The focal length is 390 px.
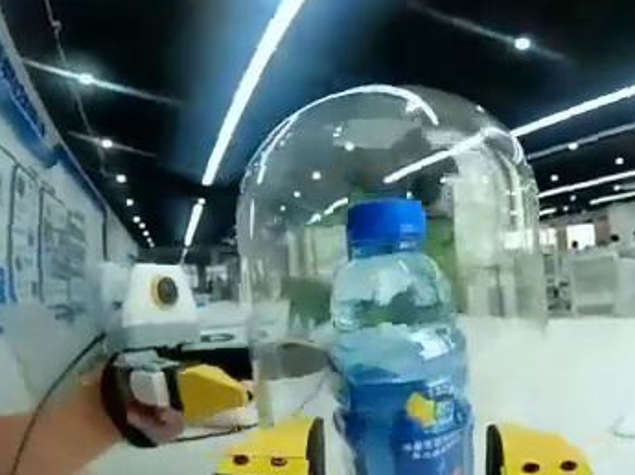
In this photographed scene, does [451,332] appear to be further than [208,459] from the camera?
No

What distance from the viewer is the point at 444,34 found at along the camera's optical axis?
2.69 m

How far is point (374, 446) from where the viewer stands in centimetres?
15.6

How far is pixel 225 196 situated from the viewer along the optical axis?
545.5cm

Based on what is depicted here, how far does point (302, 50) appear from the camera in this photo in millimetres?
2996

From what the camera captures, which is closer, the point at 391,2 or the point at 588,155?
the point at 391,2

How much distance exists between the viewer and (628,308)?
2.577ft

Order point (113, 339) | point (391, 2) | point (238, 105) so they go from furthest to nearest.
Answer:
point (238, 105) → point (391, 2) → point (113, 339)

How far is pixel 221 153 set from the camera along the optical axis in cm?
458.0

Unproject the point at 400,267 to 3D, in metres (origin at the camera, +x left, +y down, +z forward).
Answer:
(-0.037, 0.014, 0.171)

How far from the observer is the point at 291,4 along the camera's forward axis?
2134 mm

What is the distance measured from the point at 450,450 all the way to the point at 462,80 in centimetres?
368.6

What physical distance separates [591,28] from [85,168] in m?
6.01

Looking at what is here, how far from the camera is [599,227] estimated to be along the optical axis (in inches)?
157.96

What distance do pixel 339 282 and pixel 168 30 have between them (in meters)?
3.16

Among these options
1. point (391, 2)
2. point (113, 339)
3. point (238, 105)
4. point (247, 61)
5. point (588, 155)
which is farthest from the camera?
point (588, 155)

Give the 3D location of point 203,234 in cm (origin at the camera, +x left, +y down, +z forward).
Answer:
(175.5, -3.9, 579.4)

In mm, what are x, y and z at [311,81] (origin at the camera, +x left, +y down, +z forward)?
(99, -1437, 3444)

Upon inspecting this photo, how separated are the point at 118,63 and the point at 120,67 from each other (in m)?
0.06

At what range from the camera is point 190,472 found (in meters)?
0.34

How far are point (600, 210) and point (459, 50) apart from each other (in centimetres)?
301.1

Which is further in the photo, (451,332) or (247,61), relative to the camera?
(247,61)

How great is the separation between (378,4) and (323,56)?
74.0 centimetres
